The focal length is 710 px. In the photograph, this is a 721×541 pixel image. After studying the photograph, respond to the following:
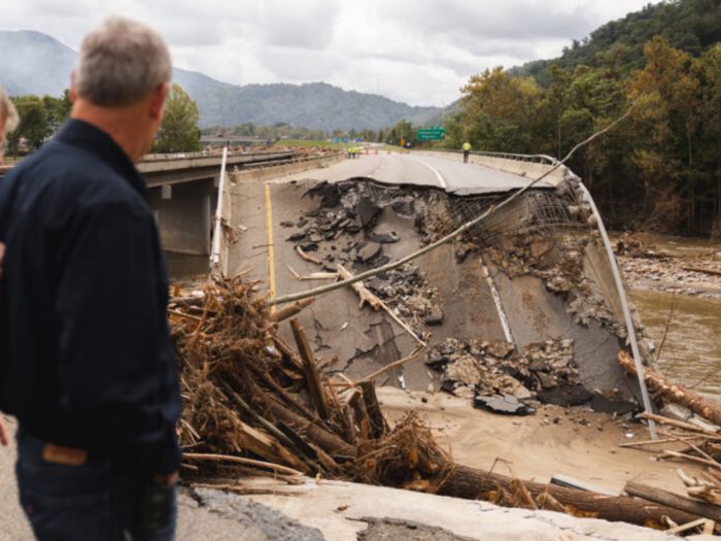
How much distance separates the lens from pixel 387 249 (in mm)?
14248

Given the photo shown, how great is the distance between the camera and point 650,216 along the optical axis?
48.1 meters

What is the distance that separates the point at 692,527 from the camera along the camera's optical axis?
5.87 metres

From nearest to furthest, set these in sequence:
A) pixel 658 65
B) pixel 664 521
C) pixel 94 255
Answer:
pixel 94 255, pixel 664 521, pixel 658 65

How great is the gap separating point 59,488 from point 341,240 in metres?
12.9

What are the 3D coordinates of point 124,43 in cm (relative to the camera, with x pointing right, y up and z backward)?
(-62, 60, -184)

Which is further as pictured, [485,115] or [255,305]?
[485,115]

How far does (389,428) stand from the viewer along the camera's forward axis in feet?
25.1

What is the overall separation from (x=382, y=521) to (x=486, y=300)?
876cm

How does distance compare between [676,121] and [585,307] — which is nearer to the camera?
[585,307]

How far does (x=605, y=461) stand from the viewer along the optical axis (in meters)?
9.49

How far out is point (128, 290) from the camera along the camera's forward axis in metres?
1.74

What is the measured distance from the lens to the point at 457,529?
4919 millimetres

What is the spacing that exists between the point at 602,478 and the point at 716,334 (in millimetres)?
16011

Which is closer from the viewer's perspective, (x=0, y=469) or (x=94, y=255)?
(x=94, y=255)

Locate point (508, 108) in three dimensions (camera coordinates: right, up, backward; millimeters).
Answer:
(12349, 13539, -59711)

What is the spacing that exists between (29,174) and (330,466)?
4.93 m

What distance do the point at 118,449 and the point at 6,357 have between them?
50 centimetres

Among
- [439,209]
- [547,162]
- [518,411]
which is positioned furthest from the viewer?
[547,162]

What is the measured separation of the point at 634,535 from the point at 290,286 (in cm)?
867

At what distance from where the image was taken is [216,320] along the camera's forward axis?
21.7 ft

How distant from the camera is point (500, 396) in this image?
11.3m

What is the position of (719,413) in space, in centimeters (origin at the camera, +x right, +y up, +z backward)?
(451, -180, -908)
